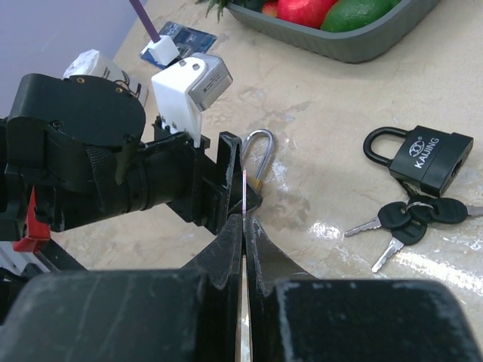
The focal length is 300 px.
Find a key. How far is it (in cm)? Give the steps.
Pixel: (393, 216)
Edges: (345, 232), (405, 211)
Apparent size = sqrt((405 - 345)**2 + (232 - 211)**2) = 64 px
Real size ~ 5.8 cm
Distance from the camera = focal length * real size / apparent size = 300 * 5.8 / 64 = 27.2 cm
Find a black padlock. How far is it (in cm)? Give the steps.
Pixel: (428, 161)
Edges: (375, 130), (458, 170)
Apparent size = sqrt((458 - 375)**2 + (170 - 130)**2) = 92 px
Real size ~ 8.5 cm
Distance from the camera = focal length * real size / apparent size = 300 * 8.5 / 92 = 27.7 cm
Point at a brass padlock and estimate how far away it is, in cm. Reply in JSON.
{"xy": [255, 181], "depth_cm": 35.7}
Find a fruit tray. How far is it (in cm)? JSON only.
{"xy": [359, 45], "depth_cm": 32.3}
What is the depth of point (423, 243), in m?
0.260
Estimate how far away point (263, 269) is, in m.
0.080
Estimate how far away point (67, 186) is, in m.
0.191
